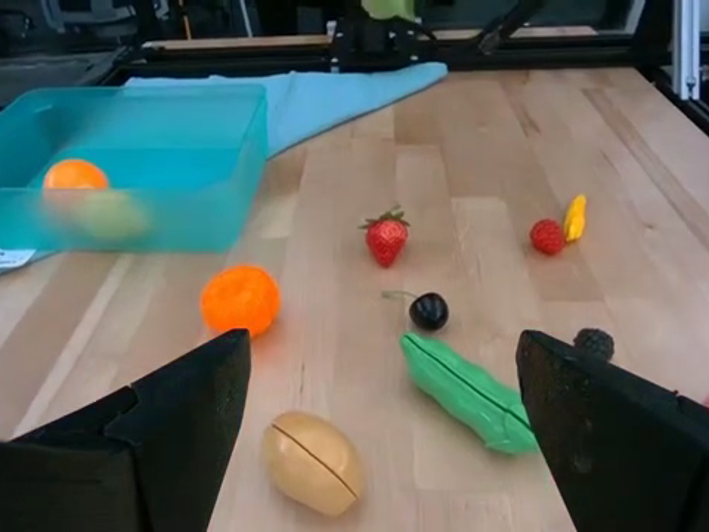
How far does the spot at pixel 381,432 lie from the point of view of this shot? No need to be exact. I'd say 0.27 metres.
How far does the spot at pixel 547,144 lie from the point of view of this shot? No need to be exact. I'd say 0.50 metres.
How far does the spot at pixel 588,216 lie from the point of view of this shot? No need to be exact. I'd say 0.41 metres.
